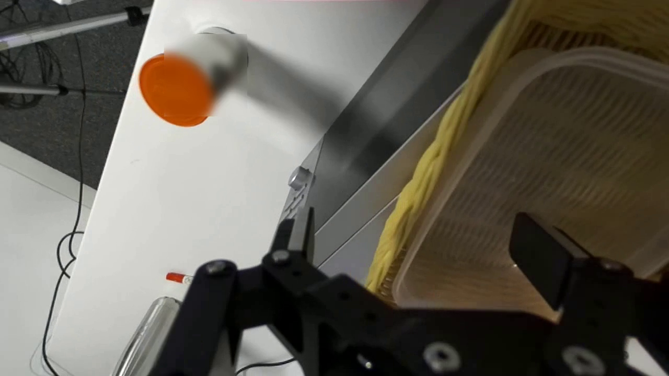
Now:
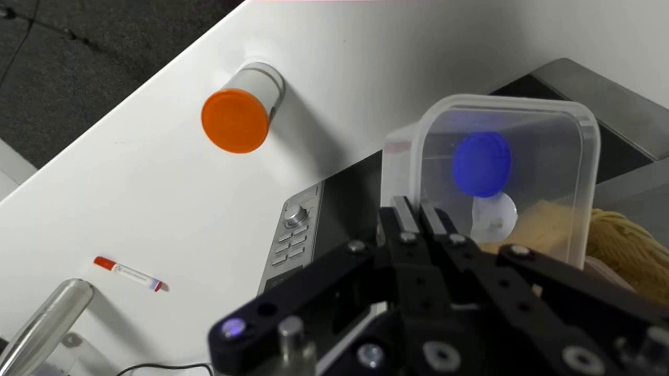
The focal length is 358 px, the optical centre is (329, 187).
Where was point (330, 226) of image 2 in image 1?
[320, 175]
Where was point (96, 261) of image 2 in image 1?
[168, 277]
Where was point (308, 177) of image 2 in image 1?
[311, 136]
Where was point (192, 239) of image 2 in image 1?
[235, 236]
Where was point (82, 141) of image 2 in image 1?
[108, 170]
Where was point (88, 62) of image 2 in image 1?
hidden
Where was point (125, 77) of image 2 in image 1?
hidden
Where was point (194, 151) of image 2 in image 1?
[196, 146]
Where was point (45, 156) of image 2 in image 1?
hidden
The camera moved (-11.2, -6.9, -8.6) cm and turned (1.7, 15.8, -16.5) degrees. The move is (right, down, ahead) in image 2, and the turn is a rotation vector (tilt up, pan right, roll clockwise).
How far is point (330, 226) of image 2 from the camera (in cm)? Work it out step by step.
Match in image 1: (320, 175)
Lens distortion: small
With the camera's turn undone = (320, 175) rotated by (-1.7, -15.8, 16.5) degrees = (222, 168)
Shift in x = 222 − 330 = -108 px
Pixels from centre = 222 − 329 = -107 px
Depth = (focal length × move right − pixels from centre × move ahead) ÷ shift = (358 × (-11.2) − (-107) × (-8.6)) ÷ (-108) = (-4009.6 − 920.2) ÷ (-108) = -4929.8 ÷ (-108) = 45.6 cm
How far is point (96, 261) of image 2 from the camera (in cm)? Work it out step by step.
Match in image 1: (168, 277)
Lens distortion: small
With the camera's turn undone = (168, 277) rotated by (-1.7, -15.8, 16.5) degrees = (1, 232)
Shift in x = 1 − 96 = -95 px
Pixels from centre = 1 − 329 = -328 px
Depth = (focal length × move right − pixels from centre × move ahead) ÷ shift = (358 × (-11.2) − (-328) × (-8.6)) ÷ (-95) = (-4009.6 − 2820.8) ÷ (-95) = -6830.4 ÷ (-95) = 71.9 cm
